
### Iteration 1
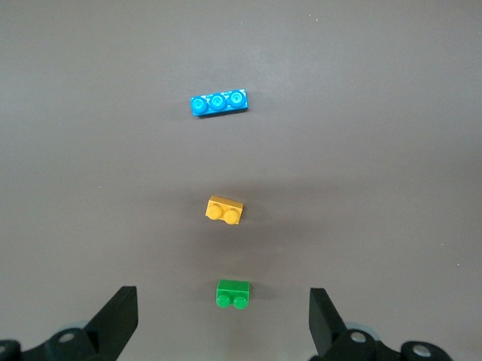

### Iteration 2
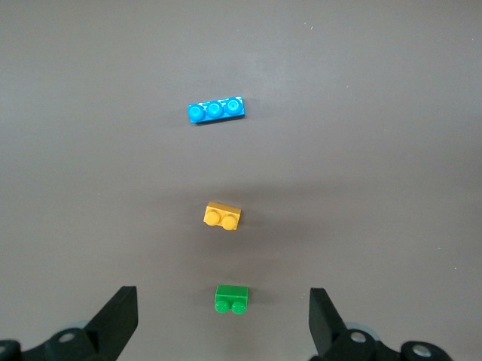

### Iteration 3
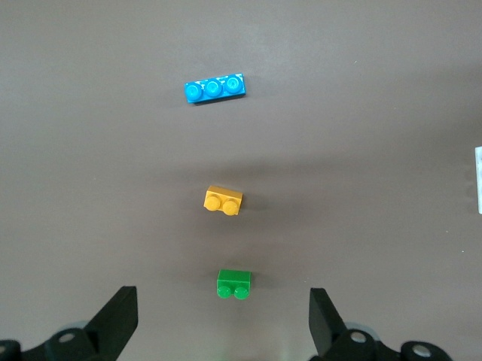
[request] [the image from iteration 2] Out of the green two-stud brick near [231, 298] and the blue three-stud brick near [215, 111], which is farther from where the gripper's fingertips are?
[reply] The green two-stud brick.
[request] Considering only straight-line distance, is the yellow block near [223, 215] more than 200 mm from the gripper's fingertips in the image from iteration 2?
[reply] Yes.
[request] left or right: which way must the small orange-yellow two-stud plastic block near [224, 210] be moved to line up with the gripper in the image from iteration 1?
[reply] Right.
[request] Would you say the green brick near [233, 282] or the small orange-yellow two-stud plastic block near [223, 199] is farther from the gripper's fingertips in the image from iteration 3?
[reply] The green brick.
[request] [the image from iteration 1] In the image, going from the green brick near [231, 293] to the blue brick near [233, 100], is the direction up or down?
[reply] Up.
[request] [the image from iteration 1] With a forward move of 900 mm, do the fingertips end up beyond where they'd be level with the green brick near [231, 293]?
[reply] Yes.
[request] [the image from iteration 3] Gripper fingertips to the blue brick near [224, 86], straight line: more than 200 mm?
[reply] Yes.
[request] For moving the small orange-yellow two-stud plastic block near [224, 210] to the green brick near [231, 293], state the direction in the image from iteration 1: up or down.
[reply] Down.
